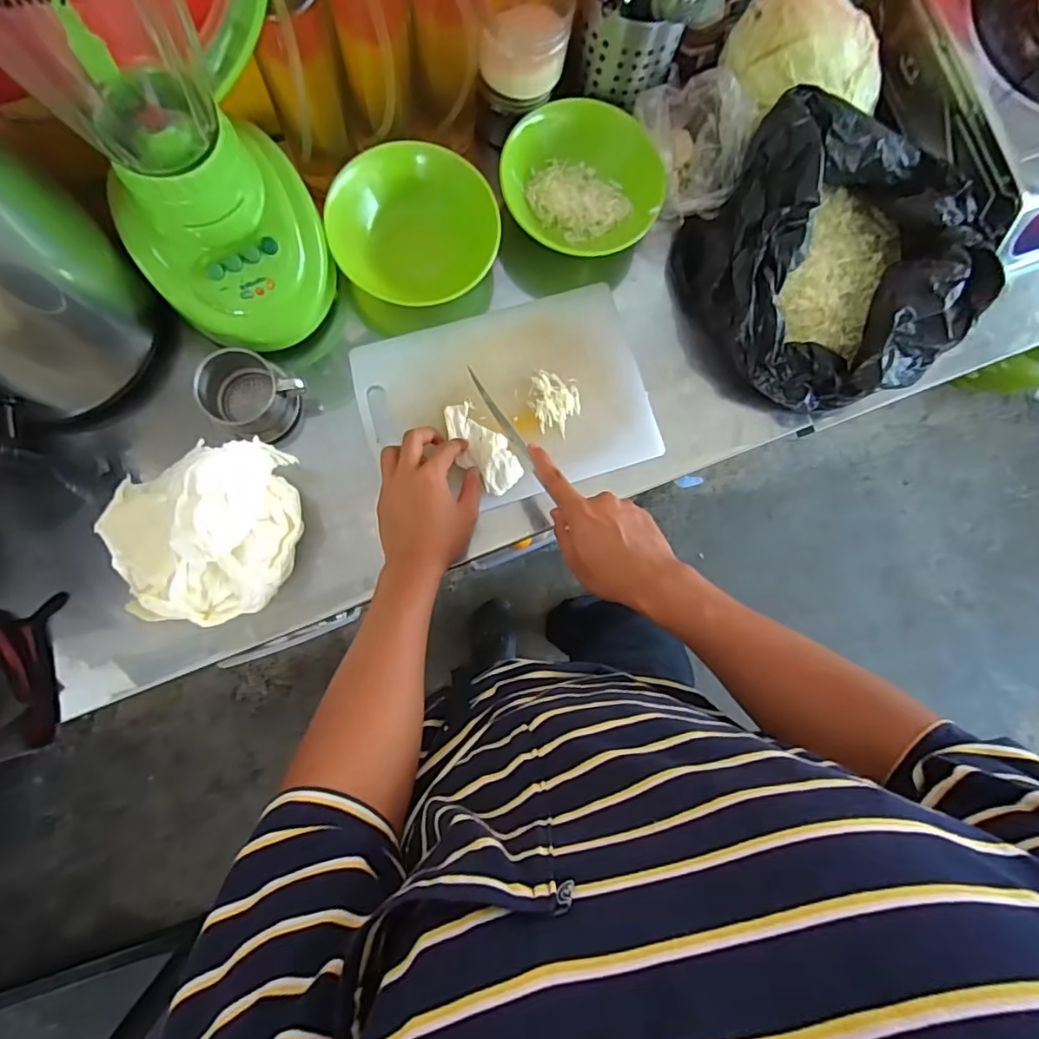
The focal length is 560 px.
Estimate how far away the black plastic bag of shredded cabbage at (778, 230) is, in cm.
60.7
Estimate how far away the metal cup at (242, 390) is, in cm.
57.5
